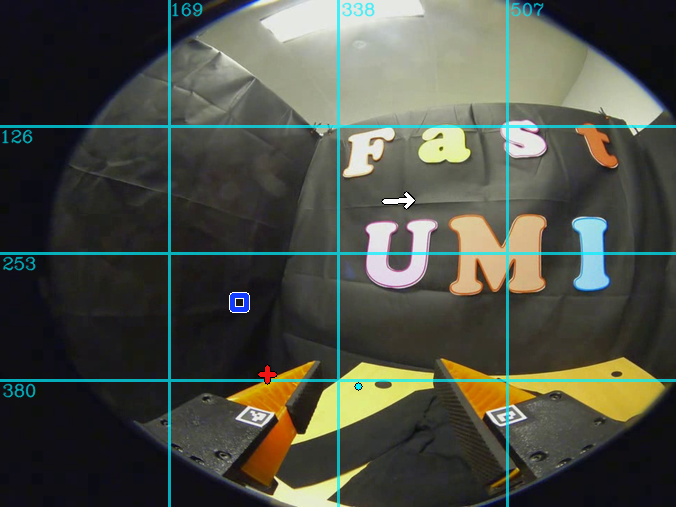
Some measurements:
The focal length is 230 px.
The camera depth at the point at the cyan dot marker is 53.9 centimeters.
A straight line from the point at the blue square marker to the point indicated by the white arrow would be 81.8 centimeters long.
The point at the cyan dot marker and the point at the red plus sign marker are 54.7 centimeters apart.
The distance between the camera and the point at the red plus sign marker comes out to 86.3 centimeters.
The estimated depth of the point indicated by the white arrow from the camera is 82.7 centimeters.
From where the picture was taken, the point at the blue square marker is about 79.3 centimeters away.
